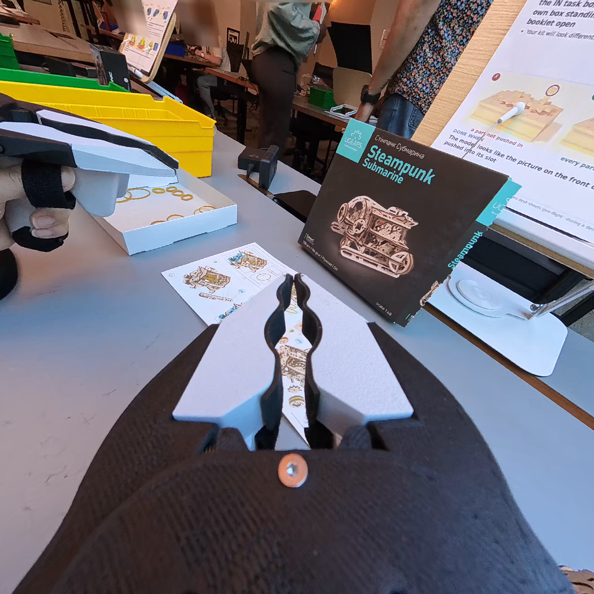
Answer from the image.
**Estimate the camera's range to pixel (397, 344).
A. 0.04 m
B. 0.09 m**
B

**What distance is pixel (277, 65) from the camera at?
A. 11.42 m
B. 2.80 m
C. 1.39 m
D. 5.65 m**
C

**Pixel (290, 123) is how far from the camera?
A. 1.24 m
B. 2.31 m**
B

**Depth to pixel (149, 135), please.
A. 0.19 m
B. 0.28 m
C. 0.41 m**
C

**Looking at this photo, is pixel (253, 110) farther from the camera than pixel (10, 331)?
A. Yes
B. No**
A

**Under 2 m from the camera, pixel (76, 21)?
A. Yes
B. No**
B

